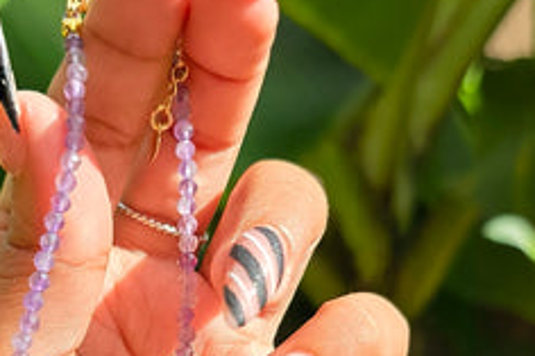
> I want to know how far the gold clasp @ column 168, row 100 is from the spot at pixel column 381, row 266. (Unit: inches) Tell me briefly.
About 8.7in apart.
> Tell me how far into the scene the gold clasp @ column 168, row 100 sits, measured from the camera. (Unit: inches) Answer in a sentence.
That's 16.2in.
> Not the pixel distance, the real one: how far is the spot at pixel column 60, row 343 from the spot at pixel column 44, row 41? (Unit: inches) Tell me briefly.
Looks like 3.4in.
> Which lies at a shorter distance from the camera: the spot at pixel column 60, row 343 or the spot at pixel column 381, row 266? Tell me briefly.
Closer: the spot at pixel column 60, row 343
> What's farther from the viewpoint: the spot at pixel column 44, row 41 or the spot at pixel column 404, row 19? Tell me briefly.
the spot at pixel column 404, row 19
